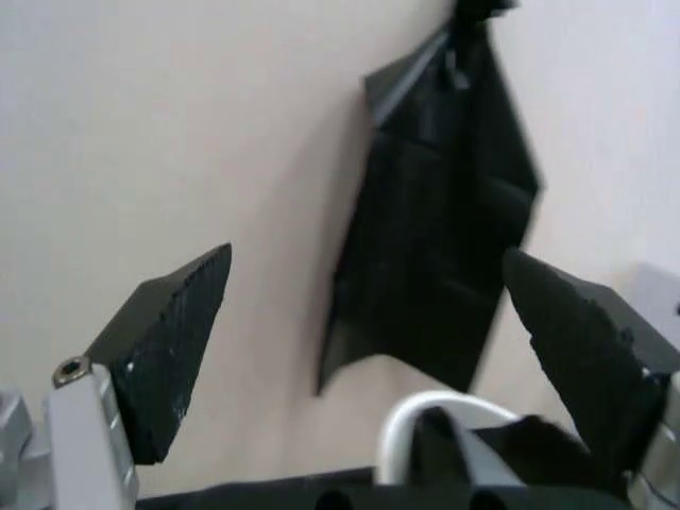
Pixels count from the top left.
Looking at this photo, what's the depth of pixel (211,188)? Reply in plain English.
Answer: Depth: 353 millimeters.
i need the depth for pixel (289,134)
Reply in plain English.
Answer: 370 millimeters from the camera.
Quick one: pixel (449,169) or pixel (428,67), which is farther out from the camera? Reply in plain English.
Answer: Pixel (449,169) is deeper.
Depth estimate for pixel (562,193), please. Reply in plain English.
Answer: I'd say 584 millimeters.
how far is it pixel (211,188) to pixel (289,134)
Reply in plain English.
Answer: 92 millimeters or so.
